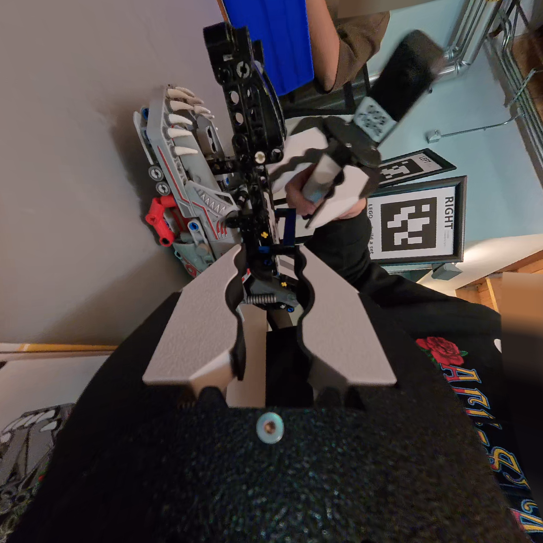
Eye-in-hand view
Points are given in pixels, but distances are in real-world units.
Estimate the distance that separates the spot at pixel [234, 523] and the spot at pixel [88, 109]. 17.2 centimeters.
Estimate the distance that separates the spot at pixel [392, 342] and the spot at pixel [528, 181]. 366.9 centimeters.
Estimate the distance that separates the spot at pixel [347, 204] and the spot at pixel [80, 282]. 19.1 centimeters.
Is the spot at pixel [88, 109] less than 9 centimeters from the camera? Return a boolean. False
